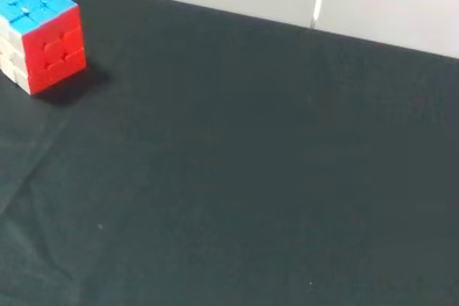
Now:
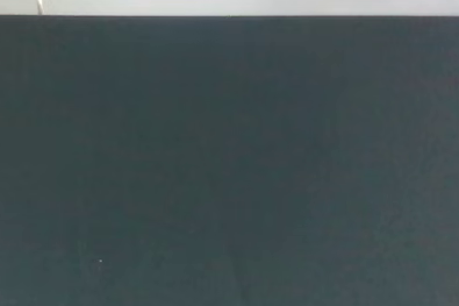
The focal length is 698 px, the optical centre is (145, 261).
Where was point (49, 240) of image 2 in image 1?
[264, 248]
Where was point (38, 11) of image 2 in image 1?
[311, 24]
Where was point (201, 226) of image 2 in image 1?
[426, 277]
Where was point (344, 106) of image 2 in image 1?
out of view
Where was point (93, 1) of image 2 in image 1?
[371, 24]
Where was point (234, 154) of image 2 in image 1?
out of view
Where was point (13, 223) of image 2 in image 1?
[234, 223]
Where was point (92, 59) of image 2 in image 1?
[353, 81]
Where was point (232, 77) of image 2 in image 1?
out of view
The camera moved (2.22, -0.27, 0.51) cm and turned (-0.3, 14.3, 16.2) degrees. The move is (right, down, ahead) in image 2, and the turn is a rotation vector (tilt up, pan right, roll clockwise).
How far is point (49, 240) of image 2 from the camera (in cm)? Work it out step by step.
In image 1: (264, 248)
Lens distortion: small
Without the rotation = (264, 248) rotated by (0.3, -14.3, -16.2) degrees = (82, 237)
Disparity in x = 82 - 49 = 33 px
Pixels from centre = 82 - 145 = -63 px
Depth = (focal length * move right - pixels from centre * move ahead) / disparity = (698 * 2.22 - (-63) * 0.51) / 33 = (1549.56 - (-32.13)) / 33 = 1581.69 / 33 = 47.9 cm
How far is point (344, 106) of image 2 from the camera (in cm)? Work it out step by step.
In image 1: out of view, so can't triangulate
Depth ≈ 56.7 cm
